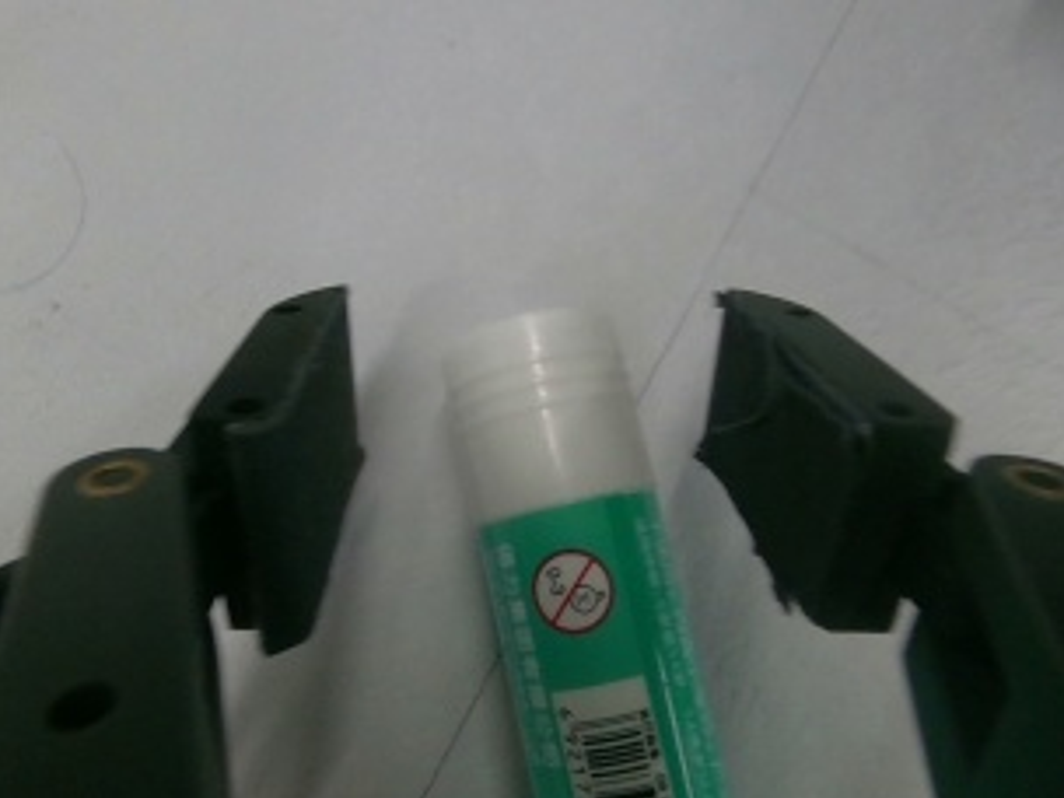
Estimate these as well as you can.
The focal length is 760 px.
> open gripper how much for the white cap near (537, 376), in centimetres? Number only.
2.3
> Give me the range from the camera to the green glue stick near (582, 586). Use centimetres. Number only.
9.2
